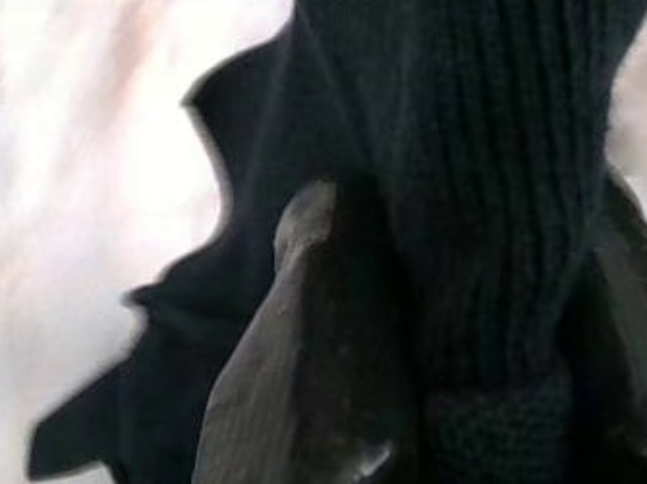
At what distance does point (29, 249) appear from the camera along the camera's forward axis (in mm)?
822

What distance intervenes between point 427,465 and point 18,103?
2.929ft

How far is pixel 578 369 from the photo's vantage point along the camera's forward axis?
61mm

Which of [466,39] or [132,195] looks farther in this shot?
[132,195]

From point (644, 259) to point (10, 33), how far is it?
3.075 feet

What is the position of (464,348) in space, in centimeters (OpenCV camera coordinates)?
(1.1, 0.8, 6.1)

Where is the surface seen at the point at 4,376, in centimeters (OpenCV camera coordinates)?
(-31.5, 13.4, 77.4)

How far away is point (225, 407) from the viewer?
6.1cm

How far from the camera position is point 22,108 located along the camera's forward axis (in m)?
0.863

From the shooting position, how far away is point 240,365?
63 mm

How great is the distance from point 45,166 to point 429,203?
2.795ft

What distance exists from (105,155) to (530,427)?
854mm

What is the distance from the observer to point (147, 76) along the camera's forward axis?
2.948 feet

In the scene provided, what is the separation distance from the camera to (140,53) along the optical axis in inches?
35.57

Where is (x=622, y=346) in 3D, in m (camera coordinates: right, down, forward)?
(0.022, 0.008, 0.058)

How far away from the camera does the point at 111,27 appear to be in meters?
0.906

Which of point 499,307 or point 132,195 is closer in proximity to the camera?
point 499,307

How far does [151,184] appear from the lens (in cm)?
86.5
